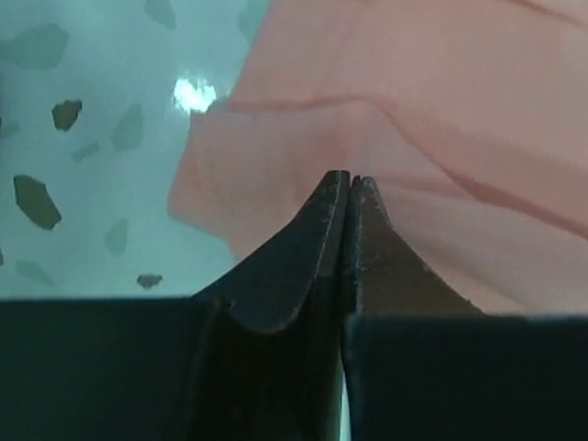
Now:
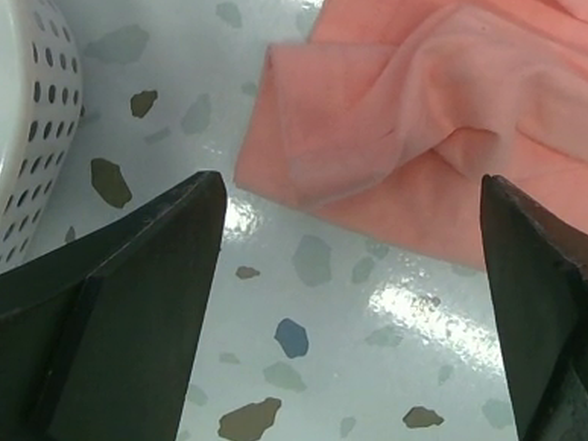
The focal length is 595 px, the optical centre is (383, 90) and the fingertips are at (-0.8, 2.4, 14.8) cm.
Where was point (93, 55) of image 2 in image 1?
[7, 58]
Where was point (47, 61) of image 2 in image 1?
out of view
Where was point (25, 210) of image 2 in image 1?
out of view
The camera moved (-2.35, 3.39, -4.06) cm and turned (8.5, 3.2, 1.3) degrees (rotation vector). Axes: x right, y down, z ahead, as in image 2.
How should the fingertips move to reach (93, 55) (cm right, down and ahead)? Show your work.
In image 1: (7, 58)
Lens distortion: small
With the camera's turn undone = (7, 58) rotated by (-8.5, -3.2, -1.3) degrees = (-43, 156)
Shift in x = -43 - 93 = -136 px
Pixels from centre = -43 - 383 = -426 px
Depth = (focal length * move right - pixels from centre * move ahead) / shift = (595 * (-2.35) - (-426) * (-4.06)) / (-136) = (-1398.25 - 1729.56) / (-136) = -3127.81 / (-136) = 23.0 cm
Right of the camera = (x - centre x) * depth / focal length = (93 - 383) * 23.0 / 595 = -11.2 cm
Down from the camera = (y - centre y) * depth / focal length = (55 - 90) * 23.0 / 595 = -1.4 cm
Offset = (right, down, depth) - fingertips = (-11.2, -1.4, 23.0) - (-0.8, 2.4, 14.8) = (-10.4, -3.8, 8.2) cm
Between the fingers? no
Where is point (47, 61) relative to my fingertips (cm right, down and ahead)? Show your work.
In image 1: out of view, so can't triangulate
Estimated depth: about 18.2 cm
Right of the camera = (x - centre x) * depth / focal length = (47 - 383) * 18.2 / 595 = -10.3 cm
Down from the camera = (y - centre y) * depth / focal length = (61 - 90) * 18.2 / 595 = -0.9 cm
Offset = (right, down, depth) - fingertips = (-10.3, -0.9, 18.2) - (-0.8, 2.4, 14.8) = (-9.5, -3.3, 3.4) cm
Between the fingers? no
